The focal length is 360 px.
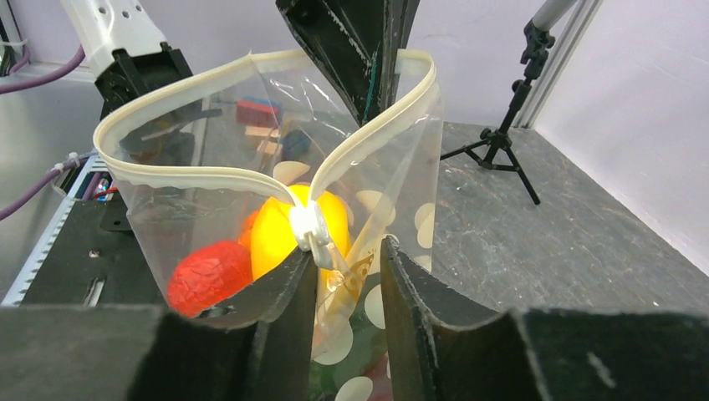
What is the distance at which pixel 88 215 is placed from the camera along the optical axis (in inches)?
14.50

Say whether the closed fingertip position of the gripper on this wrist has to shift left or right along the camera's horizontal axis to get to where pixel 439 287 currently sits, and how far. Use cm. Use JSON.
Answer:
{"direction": "right", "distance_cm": 2.3}

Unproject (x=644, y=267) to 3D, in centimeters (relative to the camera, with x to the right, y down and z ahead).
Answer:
(41.1, 9.3, 50.5)

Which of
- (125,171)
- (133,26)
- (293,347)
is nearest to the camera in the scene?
(293,347)

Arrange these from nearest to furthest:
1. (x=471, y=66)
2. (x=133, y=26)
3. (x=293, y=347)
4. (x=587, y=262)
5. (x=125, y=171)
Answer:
(x=293, y=347), (x=125, y=171), (x=133, y=26), (x=587, y=262), (x=471, y=66)

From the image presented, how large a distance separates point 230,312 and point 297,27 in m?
0.167

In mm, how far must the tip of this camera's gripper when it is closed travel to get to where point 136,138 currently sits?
125

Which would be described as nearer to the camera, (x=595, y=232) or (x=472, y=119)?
(x=595, y=232)

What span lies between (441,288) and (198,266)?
16.4cm

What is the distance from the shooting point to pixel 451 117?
33.64 inches

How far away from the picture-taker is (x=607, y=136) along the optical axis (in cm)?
70.2

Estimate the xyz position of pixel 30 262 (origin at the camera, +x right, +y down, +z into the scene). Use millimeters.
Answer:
(-286, 54, 318)

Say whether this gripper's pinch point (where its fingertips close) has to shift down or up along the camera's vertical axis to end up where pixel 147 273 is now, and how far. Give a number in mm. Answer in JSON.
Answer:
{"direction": "down", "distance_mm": 50}

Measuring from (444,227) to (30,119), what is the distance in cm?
56.9

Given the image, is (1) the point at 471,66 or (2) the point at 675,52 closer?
(2) the point at 675,52

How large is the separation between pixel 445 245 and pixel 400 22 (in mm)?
326

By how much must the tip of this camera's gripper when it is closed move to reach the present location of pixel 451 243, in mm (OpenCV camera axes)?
(128, 37, 312)

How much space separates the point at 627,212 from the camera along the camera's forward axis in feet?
2.034

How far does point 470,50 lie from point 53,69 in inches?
29.88

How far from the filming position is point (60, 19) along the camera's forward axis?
0.564 m

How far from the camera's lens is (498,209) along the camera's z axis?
546 millimetres

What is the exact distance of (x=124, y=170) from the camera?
0.456 feet

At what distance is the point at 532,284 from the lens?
1.417 ft

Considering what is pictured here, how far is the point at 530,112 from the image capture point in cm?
87.1

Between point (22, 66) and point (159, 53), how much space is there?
416mm

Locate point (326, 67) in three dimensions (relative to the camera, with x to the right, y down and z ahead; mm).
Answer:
(-14, -73, 197)
